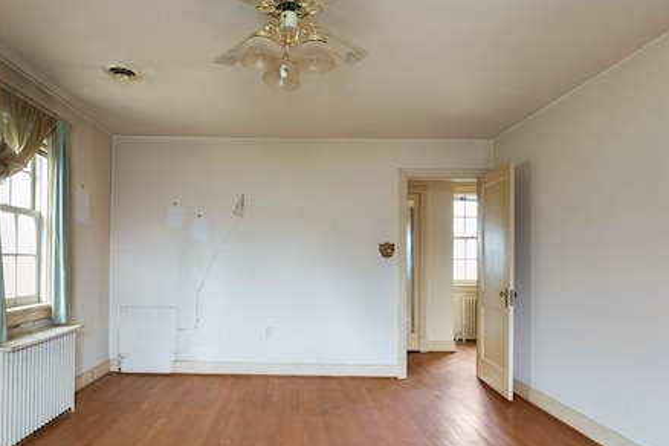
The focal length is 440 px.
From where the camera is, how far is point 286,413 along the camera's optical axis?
3.46m

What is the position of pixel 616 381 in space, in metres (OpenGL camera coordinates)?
(1.82, -1.04, -3.08)

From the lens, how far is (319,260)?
4.77 meters

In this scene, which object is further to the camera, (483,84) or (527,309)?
(527,309)

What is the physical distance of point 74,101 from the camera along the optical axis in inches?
141

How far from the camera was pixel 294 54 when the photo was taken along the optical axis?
6.92 ft

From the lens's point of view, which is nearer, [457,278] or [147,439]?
[147,439]

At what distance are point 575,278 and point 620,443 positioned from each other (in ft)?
3.73

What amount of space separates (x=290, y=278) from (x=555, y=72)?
2919mm

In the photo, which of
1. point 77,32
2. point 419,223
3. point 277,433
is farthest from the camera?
point 419,223

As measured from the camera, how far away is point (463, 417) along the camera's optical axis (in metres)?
3.58

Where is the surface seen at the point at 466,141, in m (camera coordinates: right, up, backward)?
(1.38, 0.86, -5.02)

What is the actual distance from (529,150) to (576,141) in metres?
0.67

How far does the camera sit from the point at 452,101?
3.78 m

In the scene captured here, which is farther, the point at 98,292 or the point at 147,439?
the point at 98,292

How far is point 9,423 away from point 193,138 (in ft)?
10.4

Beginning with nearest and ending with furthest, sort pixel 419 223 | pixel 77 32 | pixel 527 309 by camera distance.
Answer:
pixel 77 32 < pixel 527 309 < pixel 419 223

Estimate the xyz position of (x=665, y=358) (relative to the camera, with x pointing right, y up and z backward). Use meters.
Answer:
(1.86, -0.78, -2.73)

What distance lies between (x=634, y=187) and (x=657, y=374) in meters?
1.14

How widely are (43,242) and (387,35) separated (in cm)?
294

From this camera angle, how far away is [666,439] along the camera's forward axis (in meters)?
2.68

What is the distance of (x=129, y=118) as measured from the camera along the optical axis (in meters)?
4.03

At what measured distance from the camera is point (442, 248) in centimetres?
631
